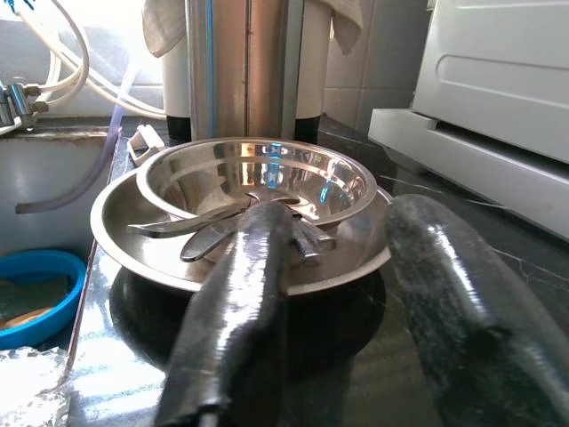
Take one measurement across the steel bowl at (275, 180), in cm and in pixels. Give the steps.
Physical size ≈ 13.7 cm
Edges: (139, 173), (375, 186)
Size in pixels = √((375 − 139)² + (186 − 173)²) = 236 px
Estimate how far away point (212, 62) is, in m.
0.310
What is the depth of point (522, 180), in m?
0.346
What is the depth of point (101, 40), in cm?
45.7
